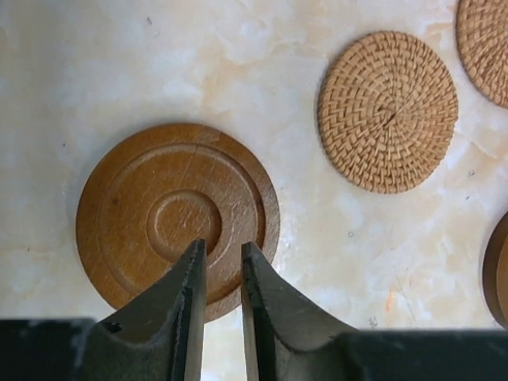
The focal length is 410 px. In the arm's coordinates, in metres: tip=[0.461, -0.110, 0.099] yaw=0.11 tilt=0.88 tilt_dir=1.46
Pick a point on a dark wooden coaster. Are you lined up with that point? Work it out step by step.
Dark wooden coaster: at (178, 223)
Where the gripper would land if lowered vertically: (190, 233)
Gap right in the image ≈ -0.007 m
Gap up in the image ≈ 0.007 m
Image right, in the arm's axes = (cos(yaw), sin(yaw)) = (cos(0.11), sin(0.11)) = (0.994, 0.110)
Image up, in the arm's axes = (-sin(yaw), cos(yaw)) = (-0.110, 0.994)
Move = gap right · image right + gap up · image up = -0.007 · (0.994, 0.110) + 0.007 · (-0.110, 0.994) = (-0.008, 0.006) m
Goal = tip + move = (0.461, -0.110) + (-0.008, 0.006) = (0.453, -0.104) m
Length of the move = √((-0.008)² + 0.006²) = 0.010 m
Lined up (within 0.02 m)? 0.010 < 0.02, so yes
